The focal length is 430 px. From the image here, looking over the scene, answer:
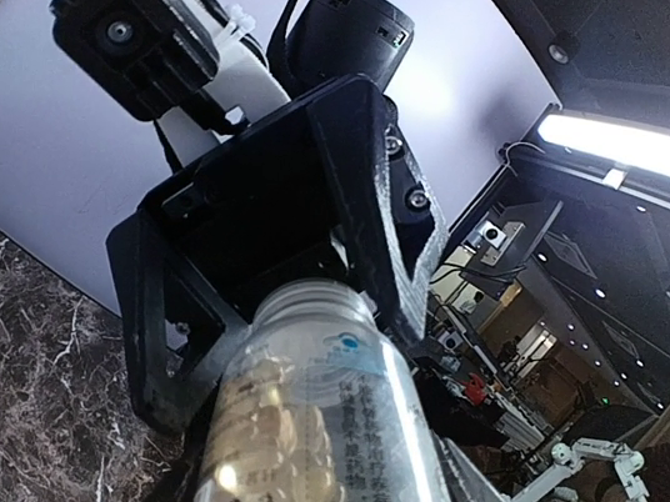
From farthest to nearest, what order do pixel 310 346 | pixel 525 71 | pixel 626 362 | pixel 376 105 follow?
pixel 626 362 → pixel 525 71 → pixel 376 105 → pixel 310 346

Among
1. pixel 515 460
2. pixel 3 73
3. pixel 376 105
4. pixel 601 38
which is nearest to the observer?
pixel 376 105

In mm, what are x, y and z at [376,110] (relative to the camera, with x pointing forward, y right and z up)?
(120, 12, 41)

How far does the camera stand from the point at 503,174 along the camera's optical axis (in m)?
0.88

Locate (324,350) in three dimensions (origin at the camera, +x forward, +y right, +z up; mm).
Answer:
(91, -2, -21)

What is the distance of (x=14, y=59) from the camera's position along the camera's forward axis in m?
0.55

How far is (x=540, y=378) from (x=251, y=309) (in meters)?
5.85

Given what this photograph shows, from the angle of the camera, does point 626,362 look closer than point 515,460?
No

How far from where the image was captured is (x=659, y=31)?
2048 millimetres

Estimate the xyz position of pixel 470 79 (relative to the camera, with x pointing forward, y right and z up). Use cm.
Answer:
(78.8, 27.6, 34.2)

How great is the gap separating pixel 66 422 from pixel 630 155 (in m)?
0.87

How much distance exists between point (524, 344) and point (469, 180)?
206.54 inches

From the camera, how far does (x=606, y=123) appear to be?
0.60m

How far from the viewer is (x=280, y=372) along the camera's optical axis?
0.278 ft

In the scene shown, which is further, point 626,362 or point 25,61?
point 626,362

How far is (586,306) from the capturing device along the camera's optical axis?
219.62 inches

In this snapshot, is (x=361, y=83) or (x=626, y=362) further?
(x=626, y=362)

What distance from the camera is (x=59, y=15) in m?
0.09

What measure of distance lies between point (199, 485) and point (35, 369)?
0.54 metres

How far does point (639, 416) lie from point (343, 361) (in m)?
2.94

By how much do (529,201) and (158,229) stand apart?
869 mm

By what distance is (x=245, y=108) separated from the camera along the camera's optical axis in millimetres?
154

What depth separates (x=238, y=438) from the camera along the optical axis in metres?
0.07
